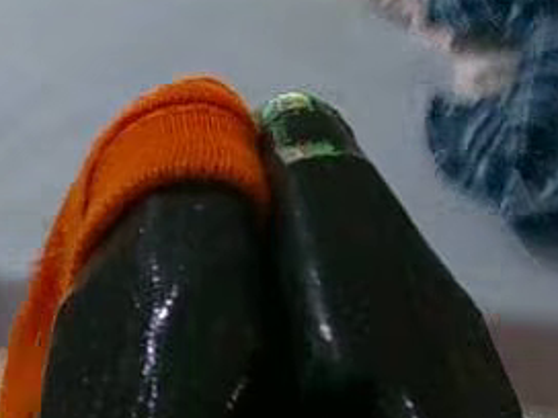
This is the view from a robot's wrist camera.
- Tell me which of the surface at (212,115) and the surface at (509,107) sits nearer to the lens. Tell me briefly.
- The surface at (212,115) is the nearer one.
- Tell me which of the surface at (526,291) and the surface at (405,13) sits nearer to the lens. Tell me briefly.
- The surface at (526,291) is the nearer one.
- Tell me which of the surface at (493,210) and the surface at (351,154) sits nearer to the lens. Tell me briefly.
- The surface at (351,154) is the nearer one.
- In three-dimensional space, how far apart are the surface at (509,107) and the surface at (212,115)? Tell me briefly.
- approx 0.282 metres
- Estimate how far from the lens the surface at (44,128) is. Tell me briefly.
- Roughly 0.383 metres.
